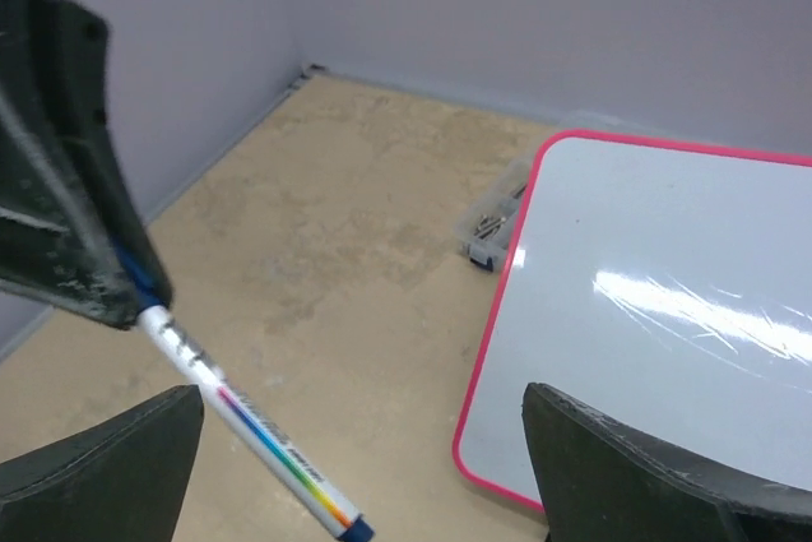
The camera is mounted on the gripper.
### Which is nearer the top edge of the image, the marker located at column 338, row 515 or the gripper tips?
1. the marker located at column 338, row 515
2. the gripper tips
2. the gripper tips

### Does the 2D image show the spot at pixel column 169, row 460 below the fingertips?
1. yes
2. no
1. yes

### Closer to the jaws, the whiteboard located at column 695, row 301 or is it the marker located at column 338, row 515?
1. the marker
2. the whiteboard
1. the marker

